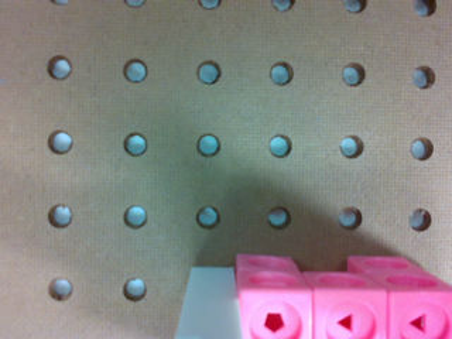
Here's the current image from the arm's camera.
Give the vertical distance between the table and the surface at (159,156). It's 0.000 m up.
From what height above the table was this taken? The camera is at 0.152 m.
